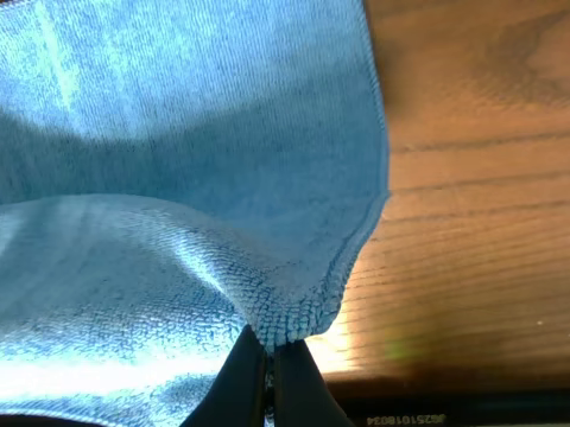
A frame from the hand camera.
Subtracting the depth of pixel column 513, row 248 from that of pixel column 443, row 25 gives -1.1 inches.
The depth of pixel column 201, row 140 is 8.3 inches.
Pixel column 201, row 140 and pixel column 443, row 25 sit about 5.2 inches from each other.
